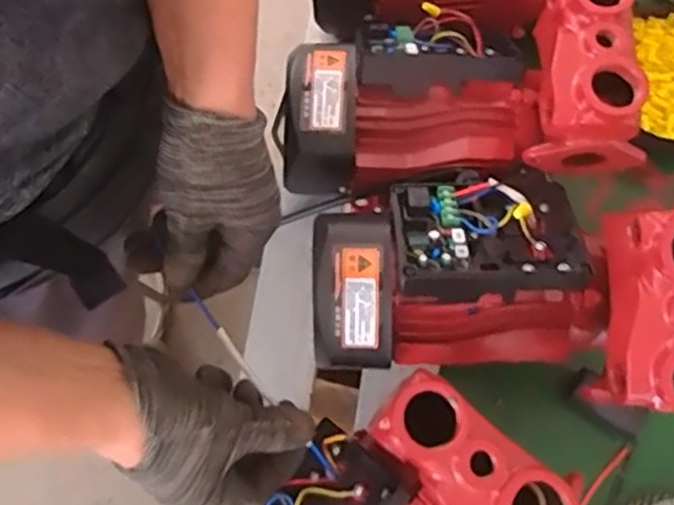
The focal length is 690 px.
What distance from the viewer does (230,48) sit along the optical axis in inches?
15.19

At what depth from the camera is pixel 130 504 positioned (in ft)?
4.26

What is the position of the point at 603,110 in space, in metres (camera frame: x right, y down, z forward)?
(0.165, -0.088, 0.428)

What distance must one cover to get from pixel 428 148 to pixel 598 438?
28.0cm

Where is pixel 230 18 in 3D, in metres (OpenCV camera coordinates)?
(-0.060, -0.132, 0.380)

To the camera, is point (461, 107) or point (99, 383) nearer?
point (99, 383)

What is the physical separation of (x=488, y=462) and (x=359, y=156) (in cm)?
24.6

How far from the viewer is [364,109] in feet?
1.73

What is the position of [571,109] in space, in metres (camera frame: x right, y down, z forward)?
(0.150, -0.091, 0.441)

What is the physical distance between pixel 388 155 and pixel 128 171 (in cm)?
19.6

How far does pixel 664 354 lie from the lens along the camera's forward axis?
40.0cm

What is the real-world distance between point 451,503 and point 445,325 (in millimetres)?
129

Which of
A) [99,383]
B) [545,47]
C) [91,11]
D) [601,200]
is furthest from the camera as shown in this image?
[601,200]

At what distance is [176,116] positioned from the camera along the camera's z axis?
1.299 feet

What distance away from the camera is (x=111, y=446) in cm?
38.1

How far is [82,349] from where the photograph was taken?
0.39 meters

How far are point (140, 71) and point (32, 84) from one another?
0.15 metres

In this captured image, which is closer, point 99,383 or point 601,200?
point 99,383

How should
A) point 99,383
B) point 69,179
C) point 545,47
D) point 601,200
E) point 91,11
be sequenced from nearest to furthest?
point 91,11 → point 99,383 → point 69,179 → point 545,47 → point 601,200

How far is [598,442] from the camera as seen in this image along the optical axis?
58.6cm

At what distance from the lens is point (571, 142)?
461 mm

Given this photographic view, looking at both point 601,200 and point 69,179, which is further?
point 601,200

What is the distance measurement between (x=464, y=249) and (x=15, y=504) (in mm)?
1164
